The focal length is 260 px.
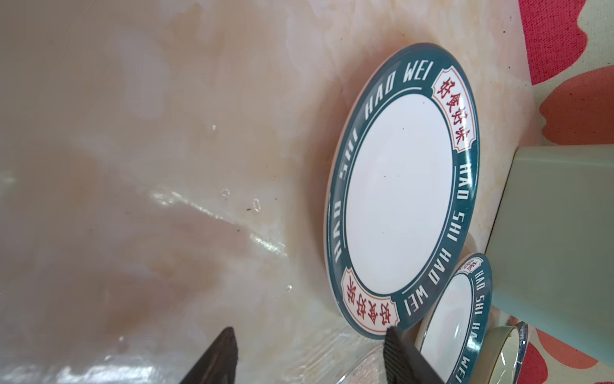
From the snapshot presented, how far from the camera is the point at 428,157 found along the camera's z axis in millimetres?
198

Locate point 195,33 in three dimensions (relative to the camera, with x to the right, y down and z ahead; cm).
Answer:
(-4.0, -5.3, 9.3)

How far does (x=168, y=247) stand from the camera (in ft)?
0.325

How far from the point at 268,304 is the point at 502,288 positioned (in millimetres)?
314

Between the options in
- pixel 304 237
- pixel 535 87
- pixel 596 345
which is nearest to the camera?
pixel 304 237

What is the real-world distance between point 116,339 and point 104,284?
0.067ft

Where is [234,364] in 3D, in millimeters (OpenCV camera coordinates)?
(-25, 56, 91)

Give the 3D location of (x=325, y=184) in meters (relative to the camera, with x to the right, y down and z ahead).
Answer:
(0.011, -0.004, 0.144)

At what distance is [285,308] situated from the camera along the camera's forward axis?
0.456ft

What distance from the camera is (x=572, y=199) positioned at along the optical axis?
0.932ft

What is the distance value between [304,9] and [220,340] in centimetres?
13.0

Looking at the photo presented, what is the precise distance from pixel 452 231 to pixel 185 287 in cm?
21.9

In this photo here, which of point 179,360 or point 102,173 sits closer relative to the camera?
point 102,173

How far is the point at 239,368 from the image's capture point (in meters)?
0.127

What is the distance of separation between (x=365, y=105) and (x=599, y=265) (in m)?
0.311

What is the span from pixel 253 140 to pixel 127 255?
6.1 centimetres

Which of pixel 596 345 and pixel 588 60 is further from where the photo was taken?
pixel 588 60

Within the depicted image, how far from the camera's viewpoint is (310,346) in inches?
6.13

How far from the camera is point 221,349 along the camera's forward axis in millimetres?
80

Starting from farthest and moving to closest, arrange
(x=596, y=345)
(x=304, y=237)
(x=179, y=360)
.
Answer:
1. (x=596, y=345)
2. (x=304, y=237)
3. (x=179, y=360)

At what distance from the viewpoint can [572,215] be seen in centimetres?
28.0

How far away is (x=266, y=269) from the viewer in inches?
5.02

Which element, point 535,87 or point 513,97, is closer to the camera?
point 513,97
